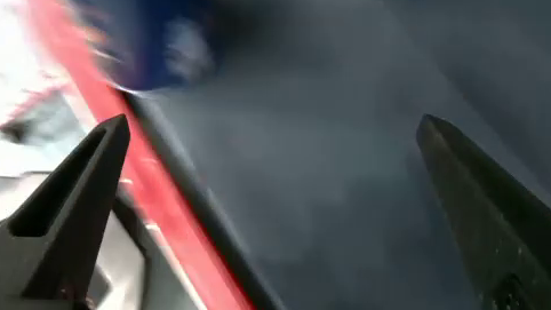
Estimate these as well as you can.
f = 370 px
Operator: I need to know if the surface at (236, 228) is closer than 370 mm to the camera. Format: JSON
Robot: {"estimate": true}
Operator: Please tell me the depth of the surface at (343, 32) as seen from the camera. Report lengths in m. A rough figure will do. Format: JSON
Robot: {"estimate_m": 0.19}
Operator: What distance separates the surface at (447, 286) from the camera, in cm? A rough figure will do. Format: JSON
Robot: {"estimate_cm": 17}
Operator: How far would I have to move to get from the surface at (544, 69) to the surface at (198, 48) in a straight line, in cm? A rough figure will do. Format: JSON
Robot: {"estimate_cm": 18}
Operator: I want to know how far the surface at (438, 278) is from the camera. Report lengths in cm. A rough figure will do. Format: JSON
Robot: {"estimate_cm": 17}
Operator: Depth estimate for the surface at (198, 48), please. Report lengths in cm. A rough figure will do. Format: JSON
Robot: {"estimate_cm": 16}
